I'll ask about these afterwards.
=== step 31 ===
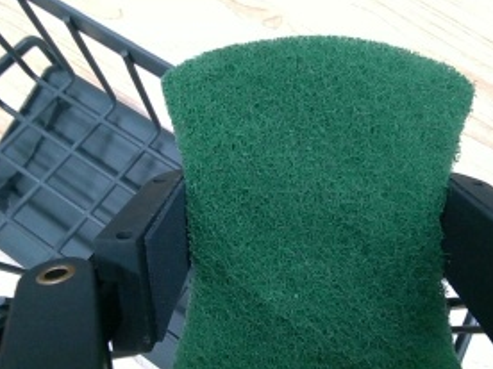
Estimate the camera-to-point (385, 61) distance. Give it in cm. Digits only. 7.5
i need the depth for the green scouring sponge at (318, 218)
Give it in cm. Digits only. 7.8
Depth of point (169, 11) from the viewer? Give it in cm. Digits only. 27.7
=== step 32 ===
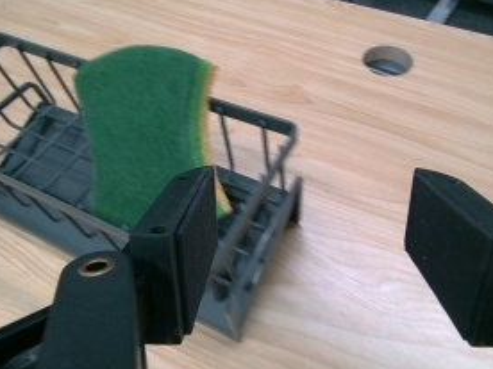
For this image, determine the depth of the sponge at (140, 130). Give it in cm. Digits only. 20.5
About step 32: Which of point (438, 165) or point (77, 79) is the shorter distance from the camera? point (77, 79)
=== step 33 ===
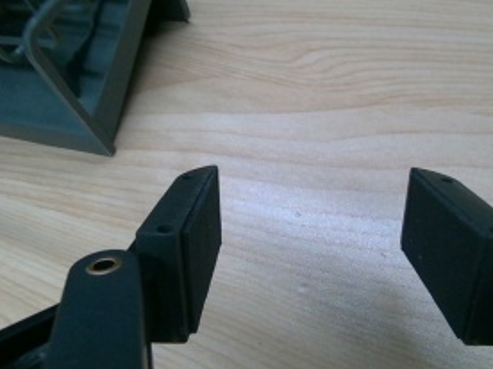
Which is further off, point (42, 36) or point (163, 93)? point (163, 93)
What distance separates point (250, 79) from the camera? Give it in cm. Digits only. 18.4
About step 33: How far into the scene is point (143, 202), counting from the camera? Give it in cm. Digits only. 16.2
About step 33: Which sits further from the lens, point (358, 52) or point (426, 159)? point (358, 52)
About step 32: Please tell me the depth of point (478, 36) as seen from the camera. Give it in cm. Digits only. 38.5
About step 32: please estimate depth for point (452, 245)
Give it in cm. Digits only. 7.8
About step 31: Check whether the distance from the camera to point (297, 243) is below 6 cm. no
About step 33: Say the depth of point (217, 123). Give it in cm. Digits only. 17.5
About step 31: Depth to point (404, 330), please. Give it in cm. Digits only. 7.9
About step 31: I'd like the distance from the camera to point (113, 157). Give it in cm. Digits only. 19.8
